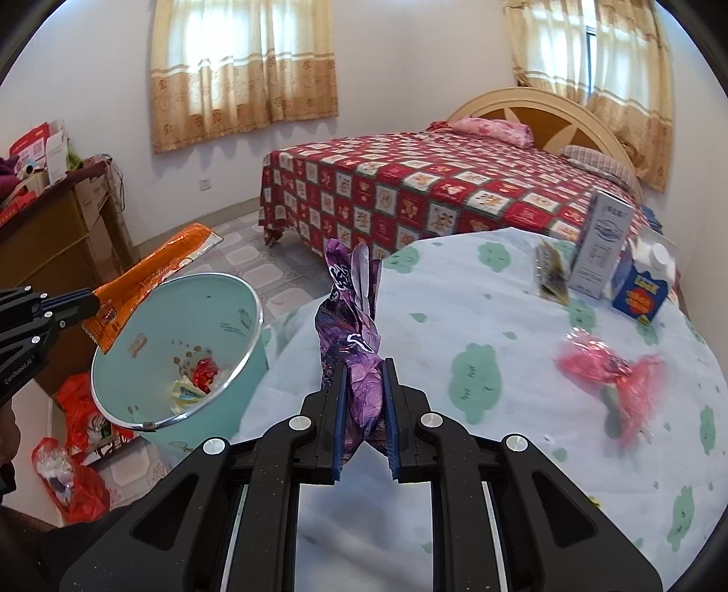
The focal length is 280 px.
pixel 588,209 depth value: 24.2 centimeters
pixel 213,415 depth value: 19.2 centimeters
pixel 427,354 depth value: 21.1 centimeters
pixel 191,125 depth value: 139.0 centimeters
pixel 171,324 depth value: 33.4 centimeters
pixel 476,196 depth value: 56.3 centimeters
